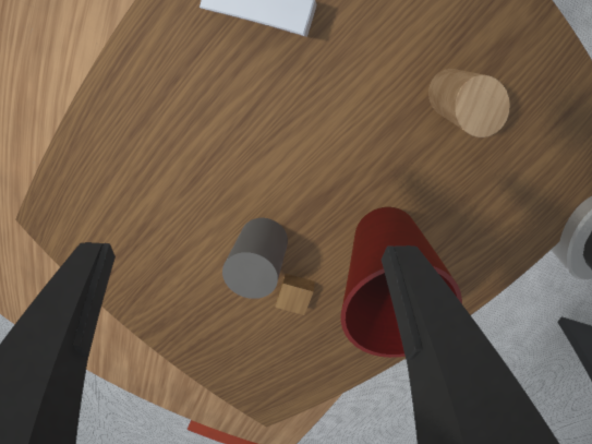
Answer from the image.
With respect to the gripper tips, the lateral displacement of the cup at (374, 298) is 98 mm right.
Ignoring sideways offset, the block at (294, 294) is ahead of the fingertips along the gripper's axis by 115 mm.
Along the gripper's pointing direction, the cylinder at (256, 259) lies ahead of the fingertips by 103 mm.
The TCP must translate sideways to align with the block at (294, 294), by 41 mm right.
